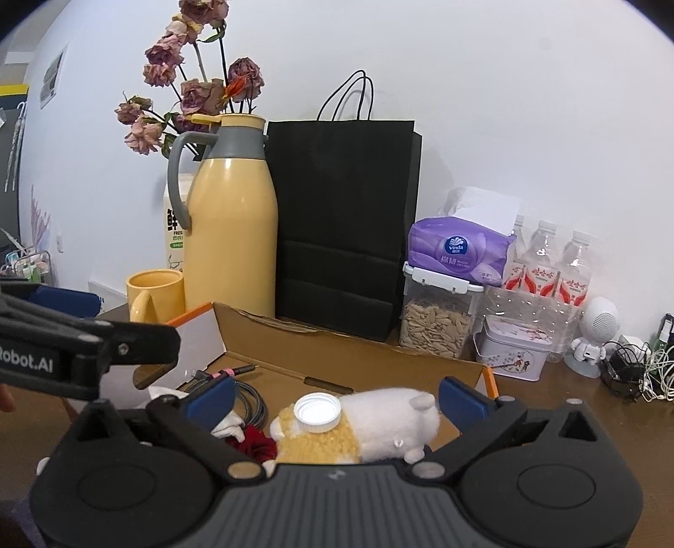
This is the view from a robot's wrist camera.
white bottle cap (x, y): (317, 412)
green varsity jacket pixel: not in view
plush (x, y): (379, 426)
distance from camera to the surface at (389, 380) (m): 0.33
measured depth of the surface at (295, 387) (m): 0.34
